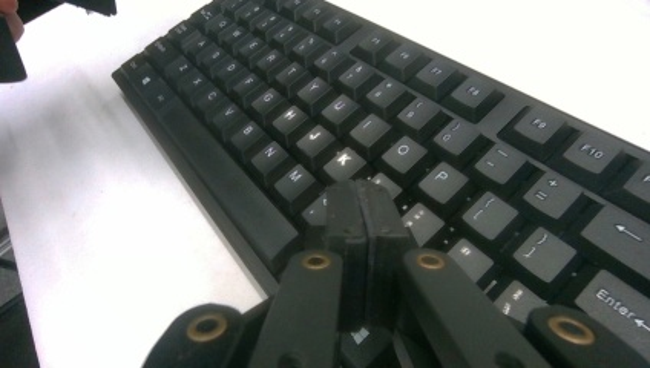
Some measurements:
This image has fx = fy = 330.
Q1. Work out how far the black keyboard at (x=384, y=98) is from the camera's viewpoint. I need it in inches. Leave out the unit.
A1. 5.8

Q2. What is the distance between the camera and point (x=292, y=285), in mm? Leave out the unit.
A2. 62

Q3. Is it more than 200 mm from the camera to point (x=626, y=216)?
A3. No.

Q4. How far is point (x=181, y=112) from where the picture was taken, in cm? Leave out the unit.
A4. 17.9

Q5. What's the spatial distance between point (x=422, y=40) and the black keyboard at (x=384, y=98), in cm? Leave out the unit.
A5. 7.3

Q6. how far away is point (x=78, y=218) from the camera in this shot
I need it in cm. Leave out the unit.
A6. 18.1

